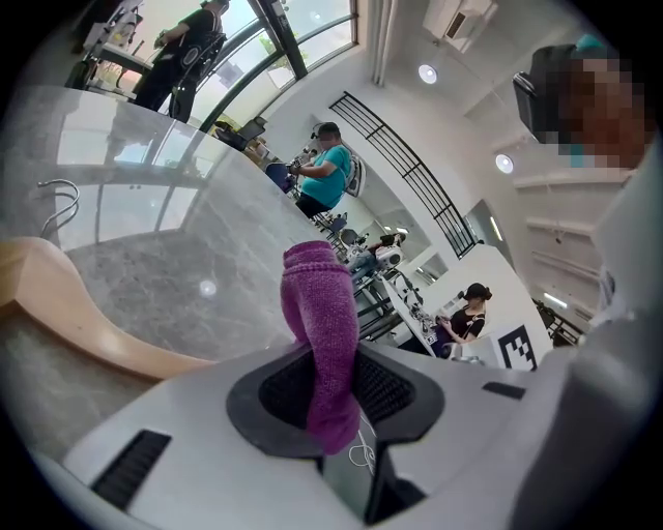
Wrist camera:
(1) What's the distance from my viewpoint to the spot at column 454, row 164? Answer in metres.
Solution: Roughly 3.55 meters.
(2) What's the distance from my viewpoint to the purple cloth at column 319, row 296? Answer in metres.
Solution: Roughly 0.08 meters.
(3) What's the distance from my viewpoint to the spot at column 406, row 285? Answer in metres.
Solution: Roughly 3.69 meters.
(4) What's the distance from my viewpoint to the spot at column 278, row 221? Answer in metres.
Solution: Roughly 0.40 meters.
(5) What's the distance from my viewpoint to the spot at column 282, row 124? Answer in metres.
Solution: Roughly 3.13 meters.
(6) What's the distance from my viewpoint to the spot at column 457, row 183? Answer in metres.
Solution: Roughly 3.72 meters.
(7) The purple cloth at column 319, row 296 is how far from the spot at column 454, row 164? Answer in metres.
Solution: Roughly 6.05 meters.
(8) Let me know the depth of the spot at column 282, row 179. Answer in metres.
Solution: Roughly 1.79 meters.
